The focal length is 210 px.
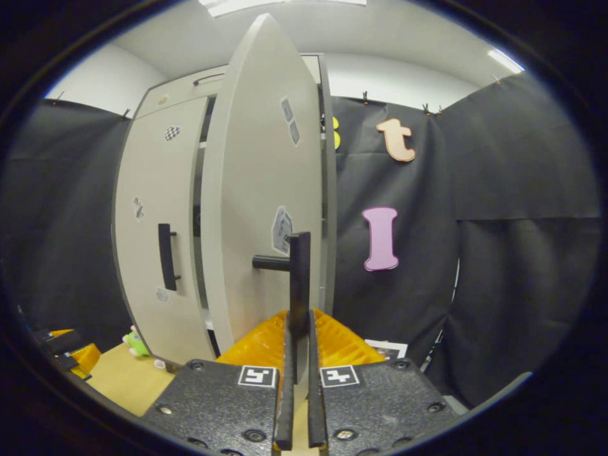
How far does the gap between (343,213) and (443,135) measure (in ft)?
2.79

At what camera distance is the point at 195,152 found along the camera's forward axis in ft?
1.16

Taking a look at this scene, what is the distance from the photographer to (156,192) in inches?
14.05

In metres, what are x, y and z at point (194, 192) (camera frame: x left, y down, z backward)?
(0.222, -0.084, -0.363)

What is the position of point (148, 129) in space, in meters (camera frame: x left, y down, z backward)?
(0.401, -0.299, -0.350)

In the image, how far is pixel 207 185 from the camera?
4.00 inches

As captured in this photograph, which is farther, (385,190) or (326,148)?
(385,190)

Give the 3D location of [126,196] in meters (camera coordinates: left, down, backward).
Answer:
(0.442, -0.096, -0.356)

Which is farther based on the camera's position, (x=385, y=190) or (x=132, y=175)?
(x=385, y=190)

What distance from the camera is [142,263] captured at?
1.204 ft

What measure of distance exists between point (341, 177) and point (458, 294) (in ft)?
3.15

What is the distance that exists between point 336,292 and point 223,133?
91.1 cm

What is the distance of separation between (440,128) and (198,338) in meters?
1.55

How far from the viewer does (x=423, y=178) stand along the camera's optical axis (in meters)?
0.88

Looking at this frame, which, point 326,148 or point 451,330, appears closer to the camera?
point 326,148

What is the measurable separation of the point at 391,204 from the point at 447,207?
0.35 metres

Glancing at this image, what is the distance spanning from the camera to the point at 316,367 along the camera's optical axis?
0.214ft

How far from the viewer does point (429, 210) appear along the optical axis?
0.88 metres

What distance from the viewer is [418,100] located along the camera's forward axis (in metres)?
0.91

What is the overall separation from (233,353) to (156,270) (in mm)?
426

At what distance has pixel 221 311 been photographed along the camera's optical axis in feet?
0.33
